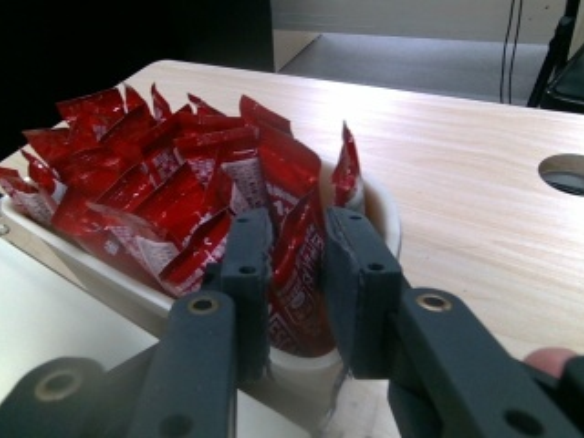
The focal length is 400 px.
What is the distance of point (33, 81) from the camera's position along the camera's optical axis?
1.17 m

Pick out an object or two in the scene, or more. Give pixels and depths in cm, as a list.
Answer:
- tub [373,207]: 13.0 cm

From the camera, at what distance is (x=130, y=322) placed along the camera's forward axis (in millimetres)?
134

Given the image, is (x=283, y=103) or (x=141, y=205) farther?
(x=283, y=103)

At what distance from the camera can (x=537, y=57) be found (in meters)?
1.36

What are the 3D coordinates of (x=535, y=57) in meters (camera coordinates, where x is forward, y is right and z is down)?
(1.357, 0.796, -0.531)

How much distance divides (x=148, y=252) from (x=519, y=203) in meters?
0.28

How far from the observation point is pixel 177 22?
1.50 meters

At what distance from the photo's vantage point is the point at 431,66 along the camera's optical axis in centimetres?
180.0

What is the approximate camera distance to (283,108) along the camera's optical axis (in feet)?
1.48

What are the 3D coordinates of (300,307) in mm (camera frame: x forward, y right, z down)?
(87, 2, 19)

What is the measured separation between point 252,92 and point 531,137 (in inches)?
11.86

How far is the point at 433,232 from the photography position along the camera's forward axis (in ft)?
0.97

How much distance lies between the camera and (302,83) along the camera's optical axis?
0.49 m

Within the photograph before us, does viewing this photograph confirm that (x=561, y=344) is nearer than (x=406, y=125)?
Yes

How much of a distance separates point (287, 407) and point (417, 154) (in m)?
0.30

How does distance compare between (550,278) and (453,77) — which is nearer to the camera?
(550,278)

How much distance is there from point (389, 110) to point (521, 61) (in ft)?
4.05
